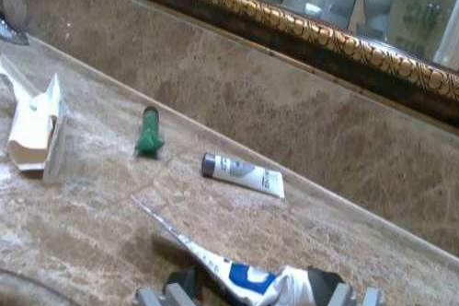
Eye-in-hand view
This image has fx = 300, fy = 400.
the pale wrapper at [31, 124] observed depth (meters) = 0.301
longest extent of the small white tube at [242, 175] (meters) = 0.117
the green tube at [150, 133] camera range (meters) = 0.378
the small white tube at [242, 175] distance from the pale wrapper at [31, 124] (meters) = 0.235
